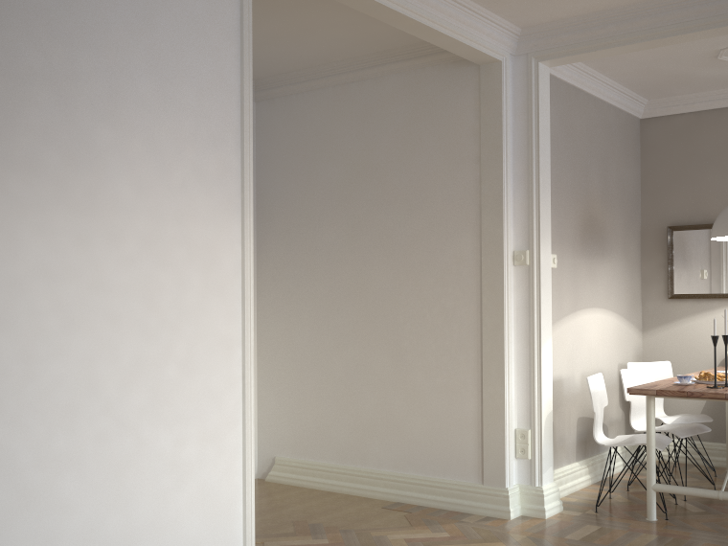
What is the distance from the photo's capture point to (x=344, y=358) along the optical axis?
218 inches

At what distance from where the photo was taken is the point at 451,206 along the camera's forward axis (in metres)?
5.07

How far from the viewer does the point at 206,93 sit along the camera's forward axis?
3.09m

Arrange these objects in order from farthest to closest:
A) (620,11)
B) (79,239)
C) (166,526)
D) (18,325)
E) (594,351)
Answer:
(594,351) > (620,11) > (166,526) > (79,239) > (18,325)

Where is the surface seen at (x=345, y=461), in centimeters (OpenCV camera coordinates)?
(-12, 123, 552)

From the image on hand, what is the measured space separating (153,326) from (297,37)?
2.68 m

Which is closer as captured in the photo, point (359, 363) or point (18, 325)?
point (18, 325)

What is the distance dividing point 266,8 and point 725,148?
368 centimetres

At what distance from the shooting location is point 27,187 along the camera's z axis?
8.28ft

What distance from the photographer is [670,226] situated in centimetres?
647

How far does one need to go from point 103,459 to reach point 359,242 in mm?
3011

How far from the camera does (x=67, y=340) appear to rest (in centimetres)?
261

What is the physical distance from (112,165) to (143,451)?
3.09 ft

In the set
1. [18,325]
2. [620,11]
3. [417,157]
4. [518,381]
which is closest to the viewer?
[18,325]

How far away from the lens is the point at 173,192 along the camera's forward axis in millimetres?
2956

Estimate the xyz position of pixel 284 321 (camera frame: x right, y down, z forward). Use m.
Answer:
(-0.54, 0.33, 5.87)

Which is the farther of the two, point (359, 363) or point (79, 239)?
point (359, 363)

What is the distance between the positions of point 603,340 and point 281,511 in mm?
2576

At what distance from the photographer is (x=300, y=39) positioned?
16.6ft

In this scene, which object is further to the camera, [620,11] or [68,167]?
[620,11]

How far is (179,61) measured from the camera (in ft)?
9.83

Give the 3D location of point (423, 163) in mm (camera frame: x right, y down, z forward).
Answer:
(367, -670, 5206)

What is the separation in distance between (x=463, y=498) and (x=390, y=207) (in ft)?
6.01
